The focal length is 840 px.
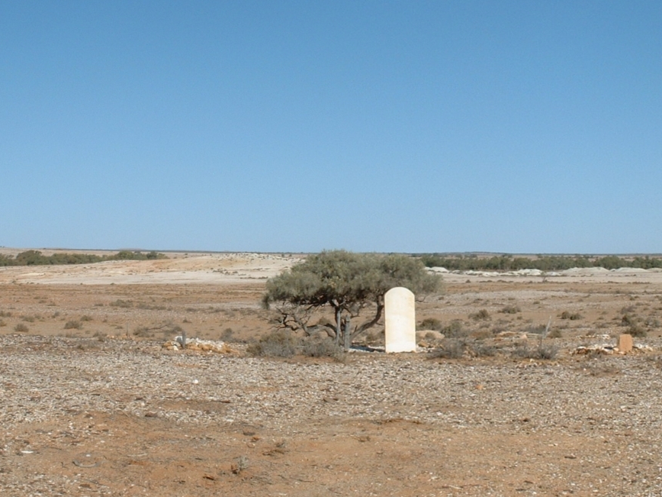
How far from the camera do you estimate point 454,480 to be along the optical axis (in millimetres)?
7660

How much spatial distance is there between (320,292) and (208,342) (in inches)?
132

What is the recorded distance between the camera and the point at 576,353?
18.9 meters

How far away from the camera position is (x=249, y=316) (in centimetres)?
4153

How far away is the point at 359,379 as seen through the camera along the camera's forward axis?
1447 cm

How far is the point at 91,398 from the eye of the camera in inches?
469

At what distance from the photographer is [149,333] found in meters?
30.7

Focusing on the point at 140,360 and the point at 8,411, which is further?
the point at 140,360

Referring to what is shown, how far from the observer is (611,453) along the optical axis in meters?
8.63

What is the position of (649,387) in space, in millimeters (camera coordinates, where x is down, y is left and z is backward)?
(2253, -5157, -13357)

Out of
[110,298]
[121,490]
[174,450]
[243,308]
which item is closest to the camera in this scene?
[121,490]

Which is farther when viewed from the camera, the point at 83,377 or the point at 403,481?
the point at 83,377

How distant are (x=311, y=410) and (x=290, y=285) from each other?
10.6 metres

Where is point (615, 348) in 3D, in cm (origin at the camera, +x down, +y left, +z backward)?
(230, -651, -1896)

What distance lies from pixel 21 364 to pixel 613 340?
15.3m

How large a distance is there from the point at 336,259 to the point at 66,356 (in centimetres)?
740

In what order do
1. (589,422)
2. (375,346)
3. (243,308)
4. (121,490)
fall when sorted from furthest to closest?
(243,308), (375,346), (589,422), (121,490)

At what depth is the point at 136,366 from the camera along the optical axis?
15672 millimetres

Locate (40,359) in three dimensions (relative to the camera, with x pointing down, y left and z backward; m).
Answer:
(2.19, 5.72, -17.17)

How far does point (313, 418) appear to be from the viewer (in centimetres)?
1072

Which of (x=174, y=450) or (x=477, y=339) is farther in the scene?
(x=477, y=339)

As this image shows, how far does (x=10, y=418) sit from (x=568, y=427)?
661 centimetres

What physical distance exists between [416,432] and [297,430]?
1389 mm
